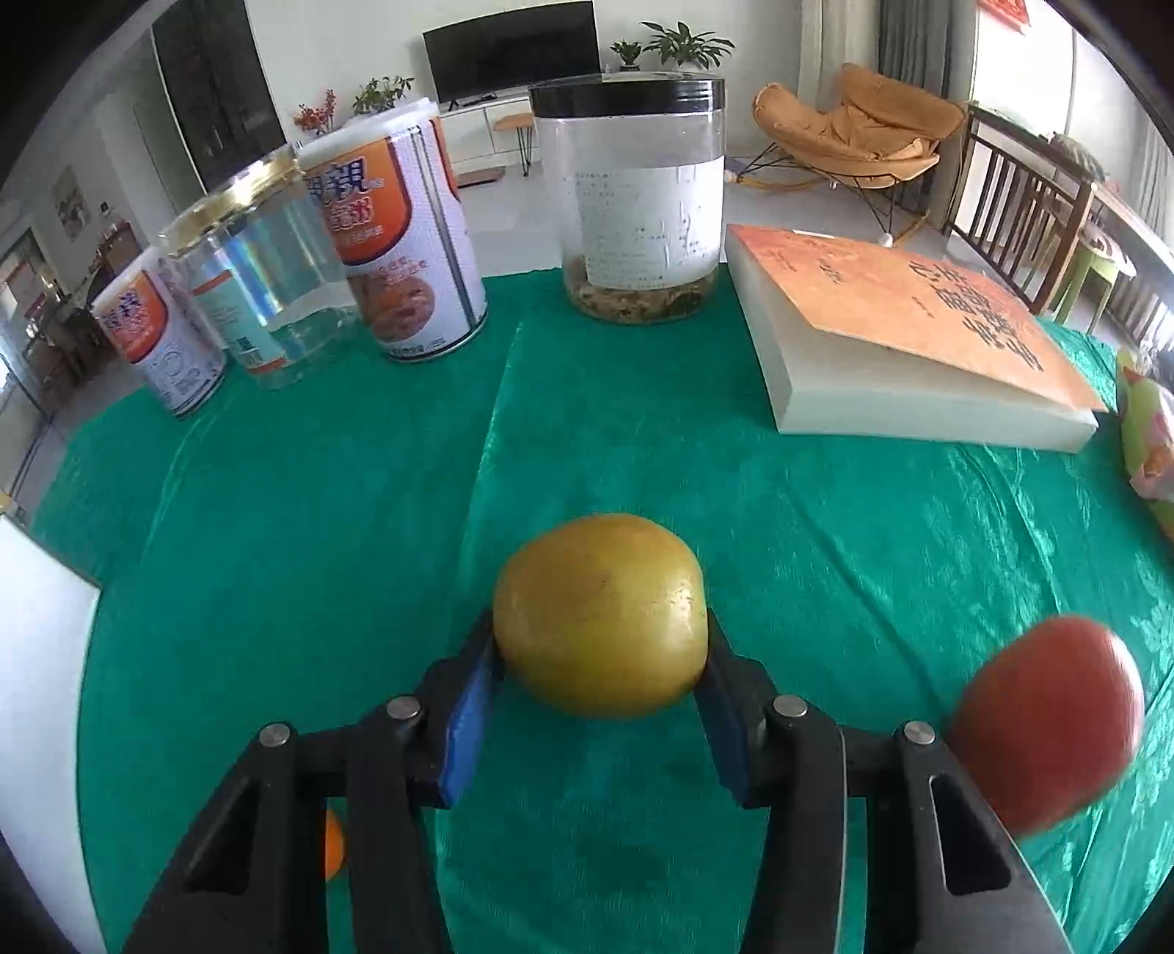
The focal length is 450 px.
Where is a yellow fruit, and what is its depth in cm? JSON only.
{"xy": [601, 624], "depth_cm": 8.5}
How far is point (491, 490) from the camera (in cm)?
15.9
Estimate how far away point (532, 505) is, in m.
0.154
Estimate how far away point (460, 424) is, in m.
0.178
